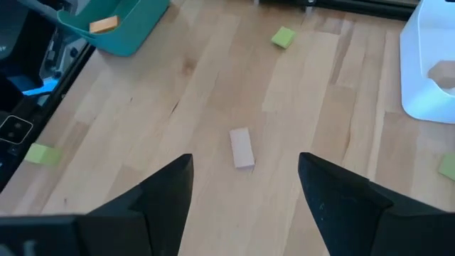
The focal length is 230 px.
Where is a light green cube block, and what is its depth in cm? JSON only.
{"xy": [448, 163], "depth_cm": 31.8}
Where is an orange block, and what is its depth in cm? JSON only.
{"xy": [104, 25], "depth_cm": 46.0}
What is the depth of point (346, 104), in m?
0.373
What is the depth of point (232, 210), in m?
0.336
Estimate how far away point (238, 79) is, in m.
0.415
